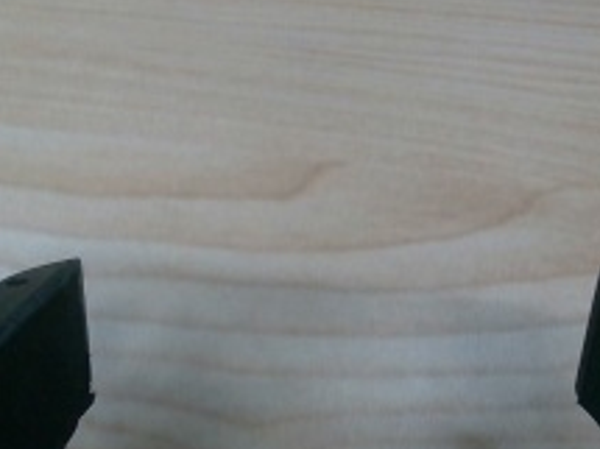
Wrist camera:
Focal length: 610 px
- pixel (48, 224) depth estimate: 130 mm
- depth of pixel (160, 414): 107 mm
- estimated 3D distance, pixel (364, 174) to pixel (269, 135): 25 mm
